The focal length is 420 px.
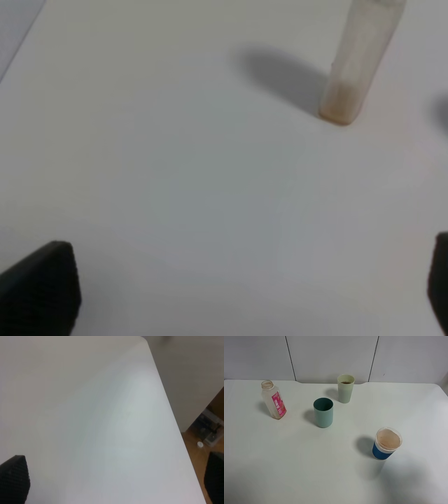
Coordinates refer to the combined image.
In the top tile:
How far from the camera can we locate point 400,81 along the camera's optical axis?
50.5 cm

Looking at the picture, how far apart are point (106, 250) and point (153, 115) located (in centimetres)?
16.3

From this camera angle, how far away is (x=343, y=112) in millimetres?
439

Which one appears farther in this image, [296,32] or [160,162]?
[296,32]

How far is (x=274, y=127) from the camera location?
1.466 feet

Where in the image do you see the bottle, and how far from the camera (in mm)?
(357, 60), 389 mm

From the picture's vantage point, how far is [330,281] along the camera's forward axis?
0.337 metres

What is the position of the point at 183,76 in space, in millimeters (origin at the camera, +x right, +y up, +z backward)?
(-47, 103, -494)

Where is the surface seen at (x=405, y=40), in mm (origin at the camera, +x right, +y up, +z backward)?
(236, 162, -560)

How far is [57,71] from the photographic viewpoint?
0.490m

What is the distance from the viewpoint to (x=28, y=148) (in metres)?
0.414

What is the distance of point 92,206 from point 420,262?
0.918 ft

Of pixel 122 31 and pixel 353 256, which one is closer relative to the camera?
pixel 353 256

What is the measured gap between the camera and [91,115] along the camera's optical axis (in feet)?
1.468

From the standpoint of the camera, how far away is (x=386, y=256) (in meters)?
0.355

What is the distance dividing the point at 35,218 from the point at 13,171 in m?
0.061

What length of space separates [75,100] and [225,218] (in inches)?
8.56
